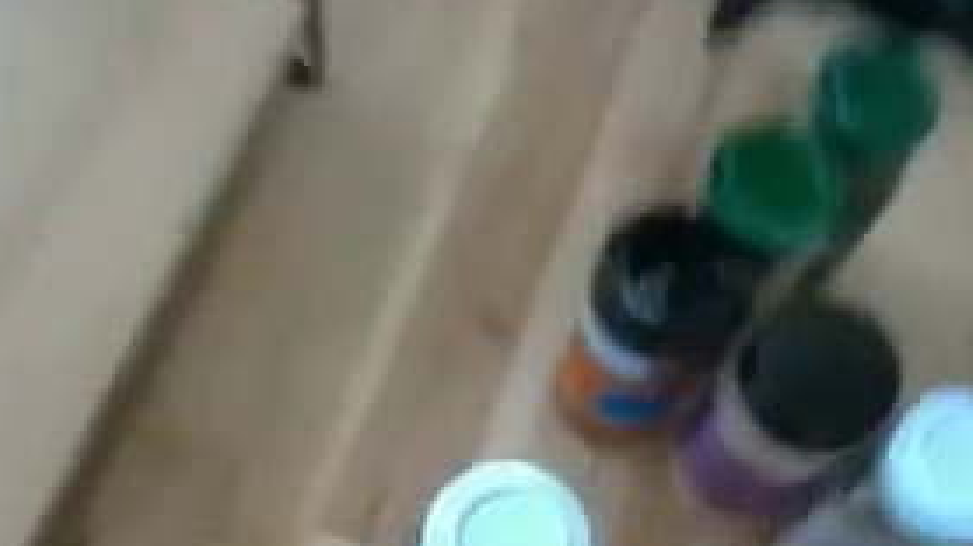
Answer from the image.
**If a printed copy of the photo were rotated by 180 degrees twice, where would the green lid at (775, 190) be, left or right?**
right

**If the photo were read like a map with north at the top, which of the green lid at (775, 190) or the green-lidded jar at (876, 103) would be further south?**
the green lid

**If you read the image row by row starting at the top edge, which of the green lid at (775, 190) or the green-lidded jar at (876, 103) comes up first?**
the green-lidded jar

